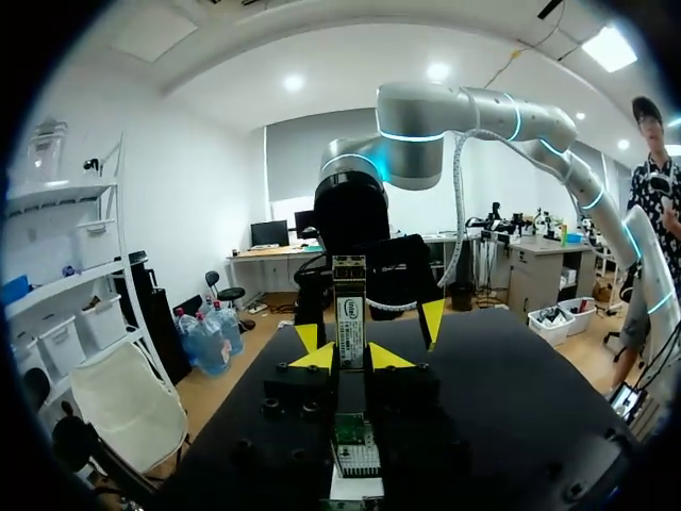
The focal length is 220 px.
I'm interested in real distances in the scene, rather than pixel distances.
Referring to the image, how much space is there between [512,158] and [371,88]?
209.4 cm

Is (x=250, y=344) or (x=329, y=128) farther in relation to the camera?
(x=329, y=128)

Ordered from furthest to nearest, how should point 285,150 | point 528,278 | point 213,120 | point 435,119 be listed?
point 285,150
point 213,120
point 528,278
point 435,119

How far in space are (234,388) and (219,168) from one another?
2.79 metres

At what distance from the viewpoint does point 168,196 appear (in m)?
1.56

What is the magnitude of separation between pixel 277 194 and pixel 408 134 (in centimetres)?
306.1

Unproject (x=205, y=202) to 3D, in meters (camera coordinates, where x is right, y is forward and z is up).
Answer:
(-1.658, 2.119, 0.660)

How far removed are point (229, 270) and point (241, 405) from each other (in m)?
2.61

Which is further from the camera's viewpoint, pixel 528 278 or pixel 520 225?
pixel 520 225

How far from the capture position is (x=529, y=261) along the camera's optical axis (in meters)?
1.41

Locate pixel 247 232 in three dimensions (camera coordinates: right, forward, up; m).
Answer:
(-1.486, 2.970, 0.400)

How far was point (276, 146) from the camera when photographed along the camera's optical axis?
284.8 centimetres

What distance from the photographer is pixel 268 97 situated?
1.95 meters

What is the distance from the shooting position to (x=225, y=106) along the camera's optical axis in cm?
186.8

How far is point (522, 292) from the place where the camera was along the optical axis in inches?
59.50

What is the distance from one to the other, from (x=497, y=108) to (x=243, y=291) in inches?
93.63

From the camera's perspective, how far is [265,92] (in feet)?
5.96

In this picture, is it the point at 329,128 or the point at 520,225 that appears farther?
the point at 329,128

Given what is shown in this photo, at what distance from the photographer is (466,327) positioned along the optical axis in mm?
510

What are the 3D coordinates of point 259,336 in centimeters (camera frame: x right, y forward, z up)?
(-91.3, 201.1, -76.2)

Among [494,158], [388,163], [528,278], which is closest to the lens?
[388,163]

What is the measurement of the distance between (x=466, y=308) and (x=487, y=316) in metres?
1.84

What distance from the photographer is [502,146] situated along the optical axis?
7.478ft
